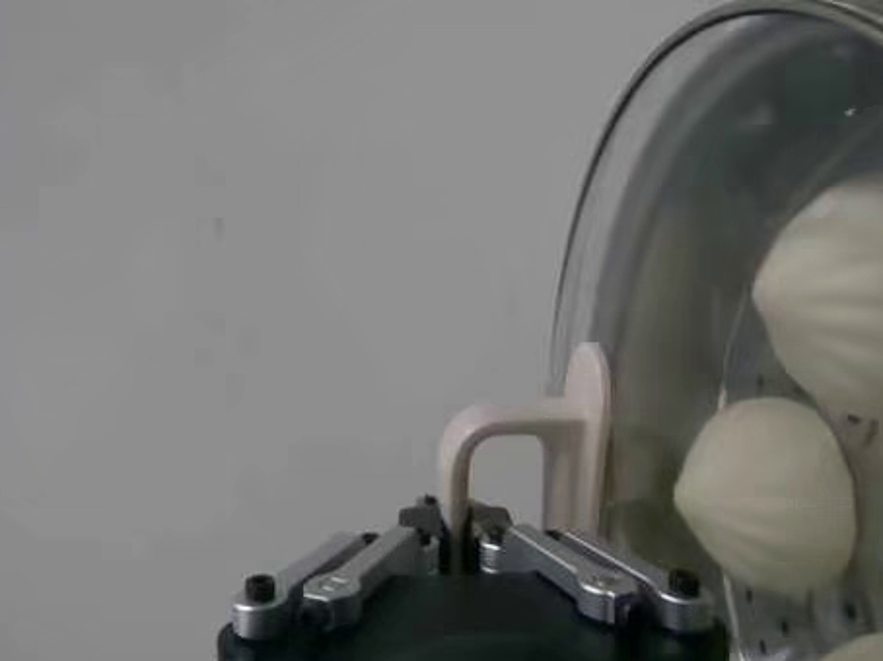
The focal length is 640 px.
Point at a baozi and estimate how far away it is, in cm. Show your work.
Position in the image: (765, 485)
Edges: (703, 544), (839, 453)
Span in the image = sqrt((839 - 703)^2 + (544 - 453)^2) = 164 px
Actual span: about 6.3 cm
Depth = focal length * actual span / span in the image = 640 * 6.3 / 164 = 24.6 cm
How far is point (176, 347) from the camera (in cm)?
49.2
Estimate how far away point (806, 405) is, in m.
0.257
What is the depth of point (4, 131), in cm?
47.3
